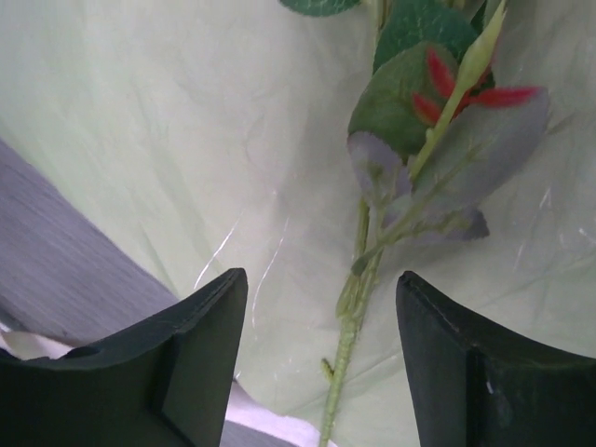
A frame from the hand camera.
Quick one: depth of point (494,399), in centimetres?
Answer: 5.9 cm
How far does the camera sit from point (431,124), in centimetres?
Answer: 9.7 cm
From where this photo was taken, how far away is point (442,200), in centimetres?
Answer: 10.4 cm
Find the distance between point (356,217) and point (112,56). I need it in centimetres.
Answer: 11.6 cm
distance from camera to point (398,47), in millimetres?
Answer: 95 mm
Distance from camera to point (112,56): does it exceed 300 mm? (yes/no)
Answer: No
